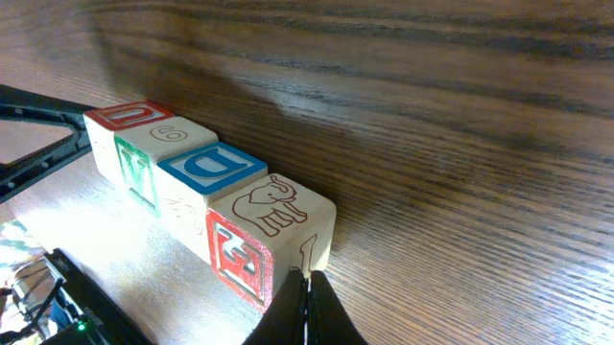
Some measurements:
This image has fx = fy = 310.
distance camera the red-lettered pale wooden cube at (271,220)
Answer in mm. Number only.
91
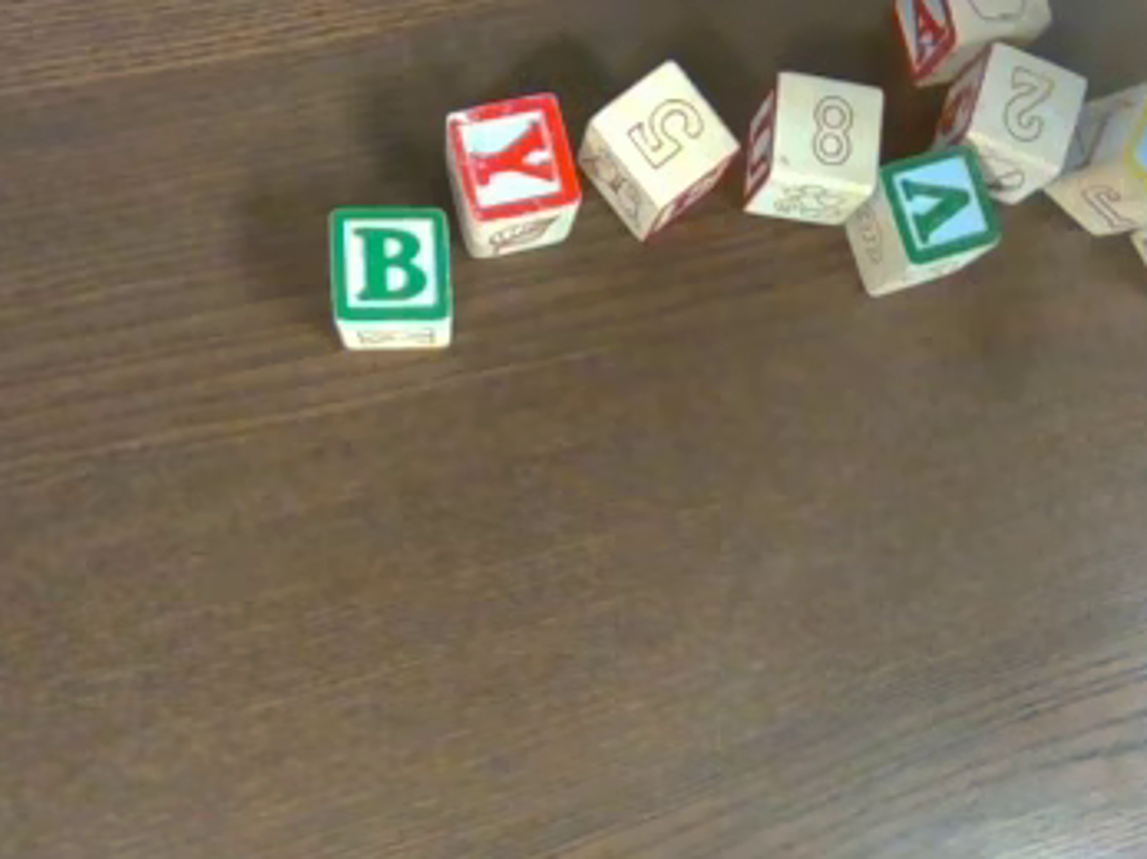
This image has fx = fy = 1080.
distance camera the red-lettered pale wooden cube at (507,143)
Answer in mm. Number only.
281
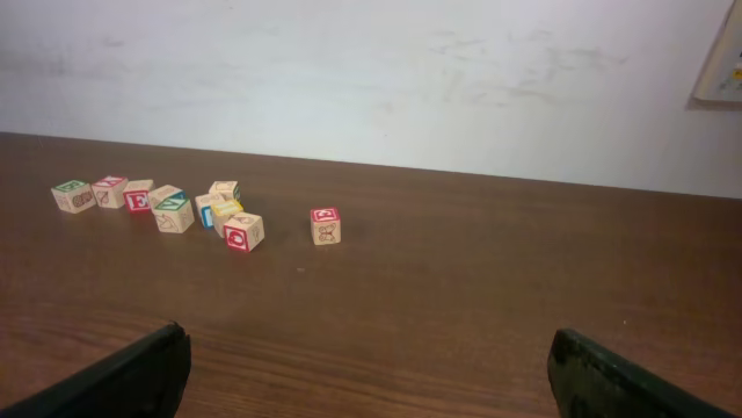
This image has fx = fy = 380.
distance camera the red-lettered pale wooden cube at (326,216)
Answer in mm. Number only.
421
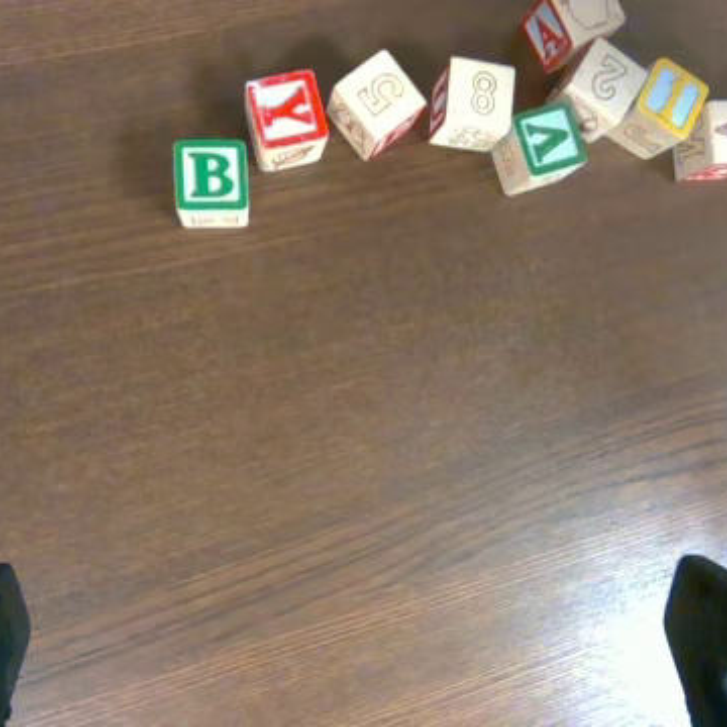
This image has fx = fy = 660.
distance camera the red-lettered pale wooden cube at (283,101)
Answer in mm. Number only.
278
